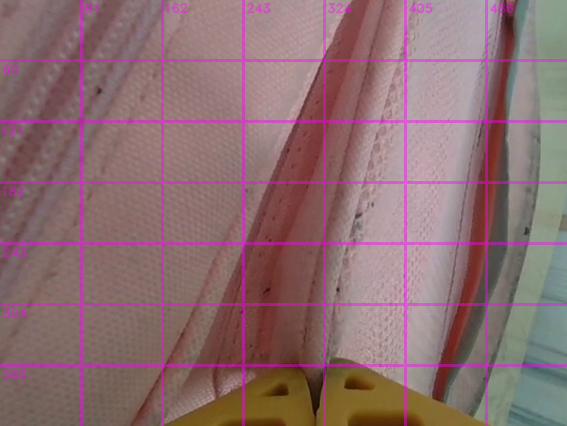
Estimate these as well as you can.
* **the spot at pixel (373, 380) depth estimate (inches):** 3
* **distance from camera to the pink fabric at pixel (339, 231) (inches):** 4
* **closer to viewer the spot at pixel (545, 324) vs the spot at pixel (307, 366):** spot at pixel (307, 366)
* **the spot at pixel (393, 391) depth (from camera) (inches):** 3
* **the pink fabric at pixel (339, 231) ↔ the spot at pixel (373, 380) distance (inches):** 1
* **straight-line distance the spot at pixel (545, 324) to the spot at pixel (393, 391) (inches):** 28
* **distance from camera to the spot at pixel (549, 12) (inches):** 18
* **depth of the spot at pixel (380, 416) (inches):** 3
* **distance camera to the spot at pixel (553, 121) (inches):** 21
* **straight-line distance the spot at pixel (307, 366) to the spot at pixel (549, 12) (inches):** 21
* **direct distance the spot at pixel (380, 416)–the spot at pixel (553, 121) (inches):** 23
